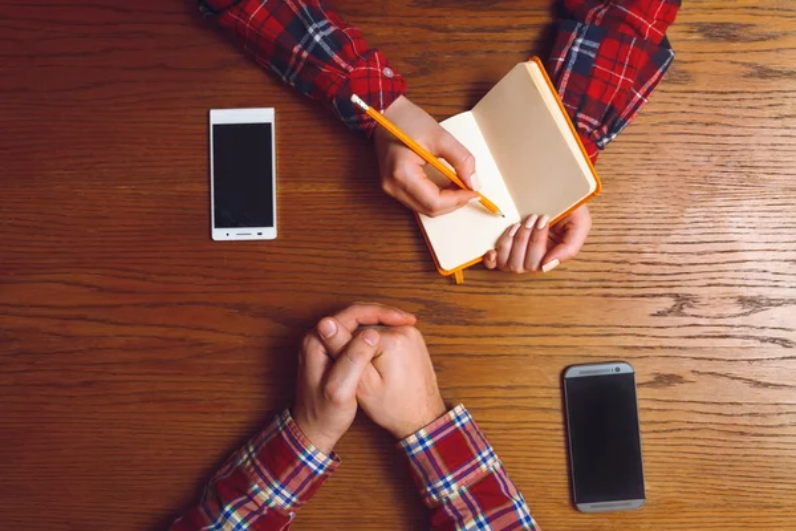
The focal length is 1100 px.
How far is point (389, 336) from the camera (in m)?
1.065
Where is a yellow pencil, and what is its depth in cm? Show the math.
Position in the image: (421, 151)
Edges: (352, 96), (504, 217)
Span in the image = sqrt((504 - 352)**2 + (217 - 96)**2) = 194 px
Actual span ~ 18.0 cm
Depth = focal length * actual span / span in the image = 1100 * 18.0 / 194 = 102.1 cm
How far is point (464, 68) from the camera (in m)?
1.108
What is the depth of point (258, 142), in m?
1.111
